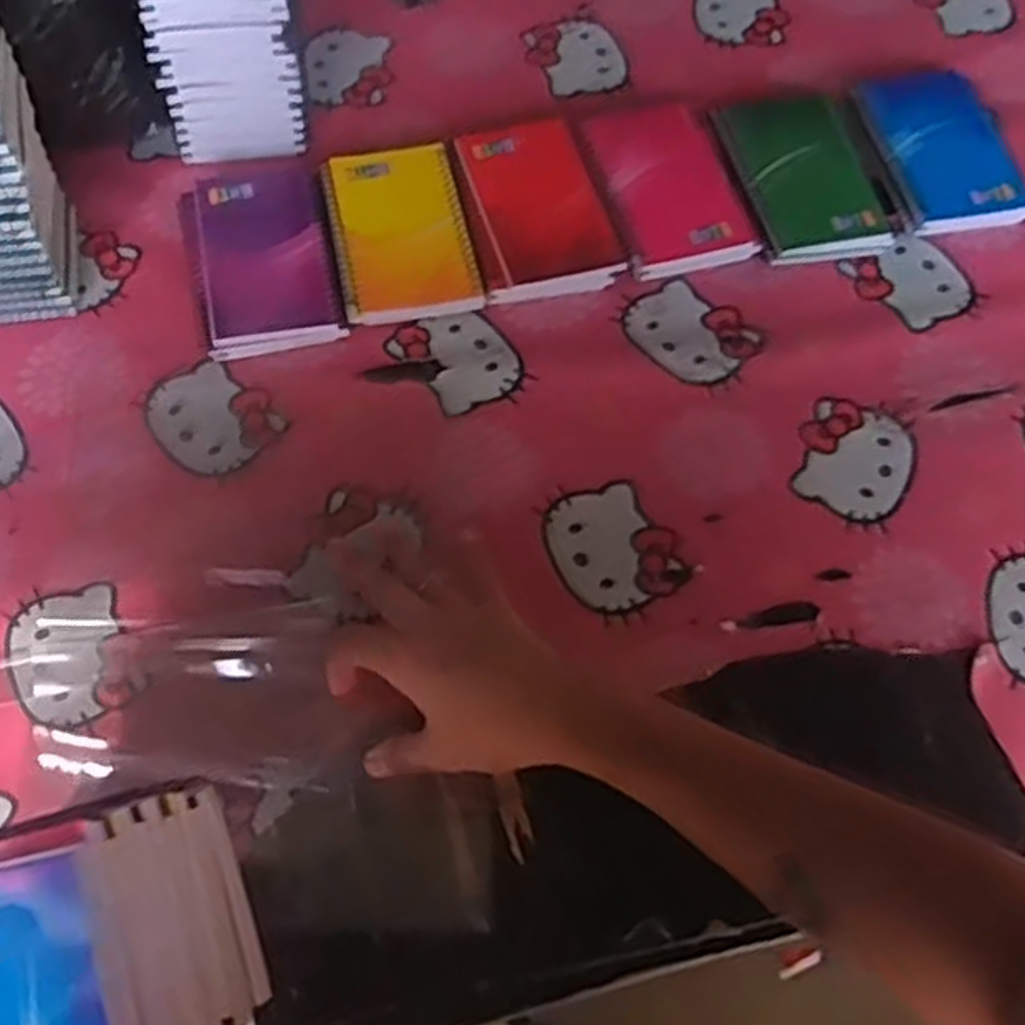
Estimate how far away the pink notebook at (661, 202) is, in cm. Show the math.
Edges: (637, 108), (704, 269)
Real span ≈ 11.8 cm
Apparent span = sqrt((704 - 637)^2 + (269 - 108)^2) = 174 px
Focal length ≈ 1040 px
Depth = focal length * real span / apparent span = 1040 * 11.8 / 174 = 70.5 cm
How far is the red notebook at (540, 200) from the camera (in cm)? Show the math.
Edges: (521, 124), (562, 295)
Real span ≈ 11.9 cm
Apparent span = sqrt((562 - 521)^2 + (295 - 124)^2) = 176 px
Depth = focal length * real span / apparent span = 1040 * 11.9 / 176 = 70.3 cm
